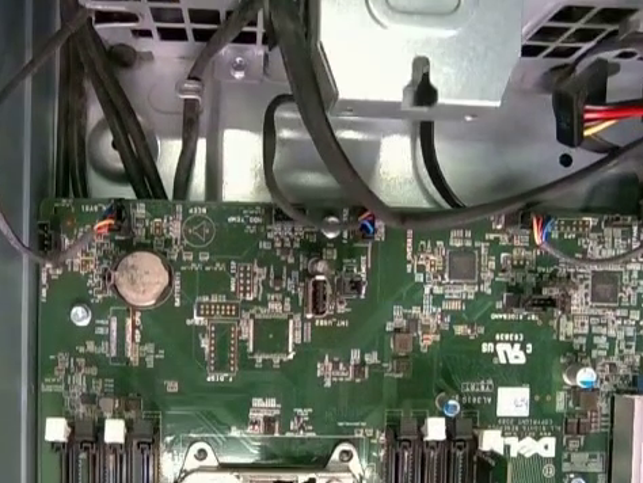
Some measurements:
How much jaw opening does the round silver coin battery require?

0.9 in

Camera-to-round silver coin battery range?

7.9 in

